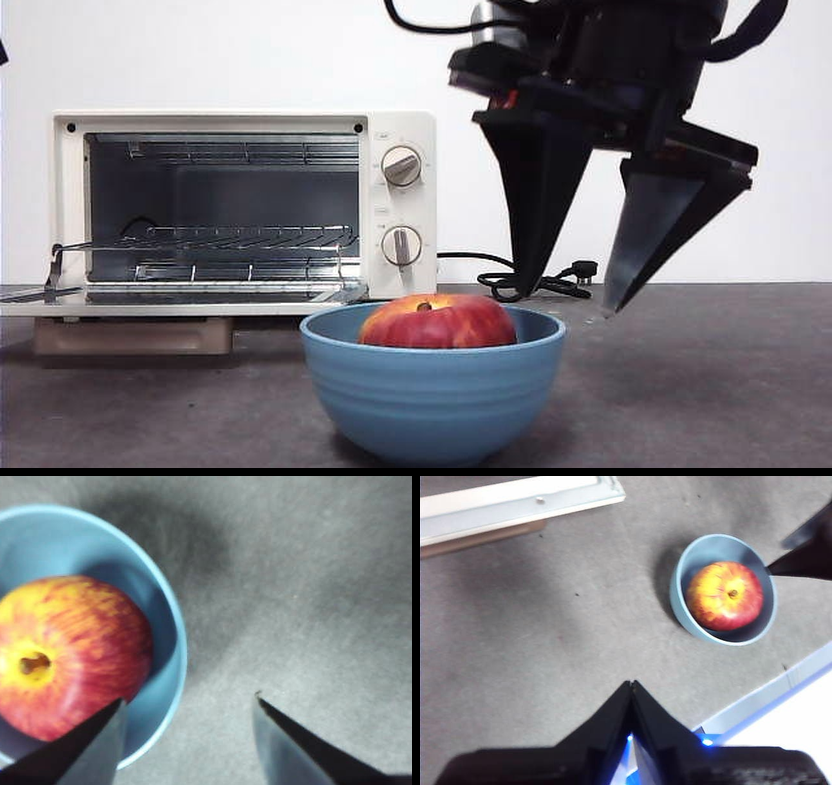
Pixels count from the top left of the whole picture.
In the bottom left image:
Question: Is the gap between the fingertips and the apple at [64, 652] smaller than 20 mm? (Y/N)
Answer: N.

